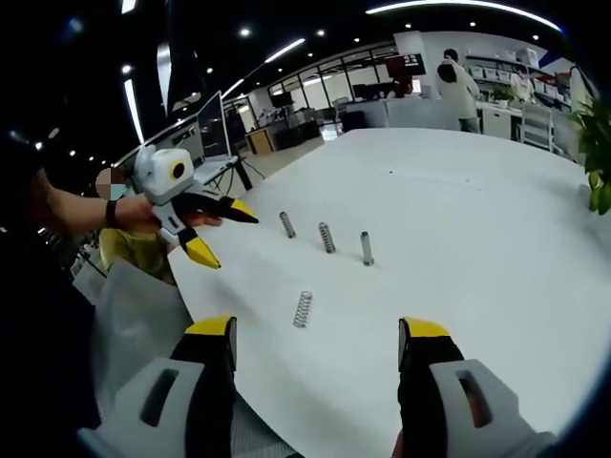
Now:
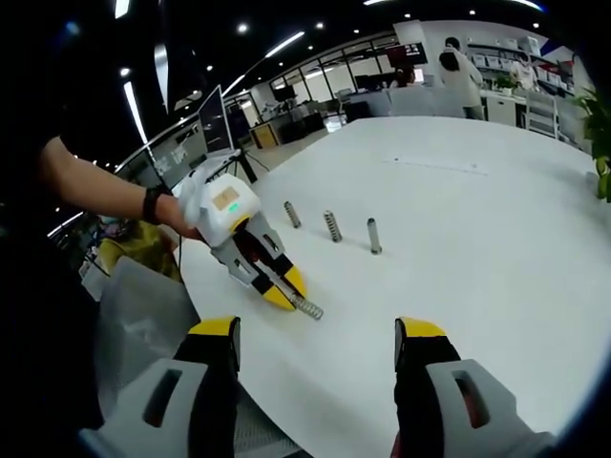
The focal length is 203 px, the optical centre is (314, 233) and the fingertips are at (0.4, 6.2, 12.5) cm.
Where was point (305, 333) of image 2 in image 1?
[299, 340]
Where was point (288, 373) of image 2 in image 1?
[282, 376]
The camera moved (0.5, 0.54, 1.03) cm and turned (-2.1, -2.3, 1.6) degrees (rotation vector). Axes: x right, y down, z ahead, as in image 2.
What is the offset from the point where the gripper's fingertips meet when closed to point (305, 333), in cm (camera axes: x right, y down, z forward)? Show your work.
In image 1: (299, 340)
Lens distortion: small
Corrected for the turn = (299, 340) rotated by (2.1, 2.3, -1.6) degrees = (310, 331)
Disparity in x = 310 − 305 = 5 px, too small to triangulate
Depth by eye ≈ 23.1 cm
Right of the camera ≈ -1.1 cm
Down from the camera ≈ 12.5 cm
Offset = (right, down, depth) − fingertips = (-1.1, 12.5, 23.1) − (0.4, 6.2, 12.5) = (-1.5, 6.3, 10.6) cm
If I closed now, would that point be between the fingertips? no
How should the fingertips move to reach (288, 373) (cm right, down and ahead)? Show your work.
In image 1: (282, 376)
Lens distortion: too large to triangulate
Depth by eye ≈ 19.4 cm
Right of the camera ≈ -3.0 cm
Down from the camera ≈ 16.4 cm
Offset = (right, down, depth) − fingertips = (-3.0, 16.4, 19.4) − (0.4, 6.2, 12.5) = (-3.4, 10.2, 6.9) cm
If I closed now, would that point be between the fingertips? no
